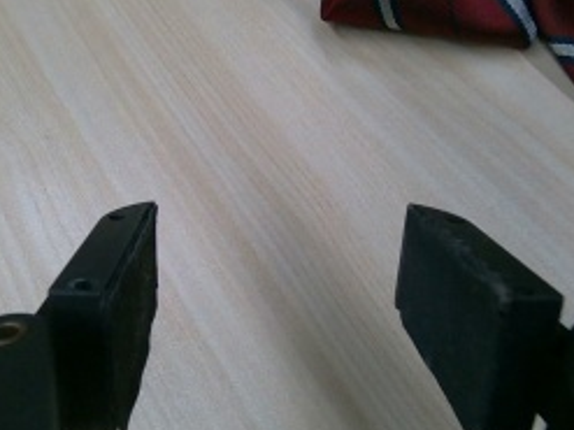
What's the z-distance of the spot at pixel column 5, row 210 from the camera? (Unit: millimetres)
About 174 mm

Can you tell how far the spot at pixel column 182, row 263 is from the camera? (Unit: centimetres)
About 16.3 cm

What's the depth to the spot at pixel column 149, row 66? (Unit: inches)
About 7.2 in

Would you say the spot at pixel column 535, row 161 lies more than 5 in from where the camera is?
Yes

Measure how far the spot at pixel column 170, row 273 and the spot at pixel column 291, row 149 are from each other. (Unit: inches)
About 2.2 in

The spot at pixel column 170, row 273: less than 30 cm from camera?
Yes

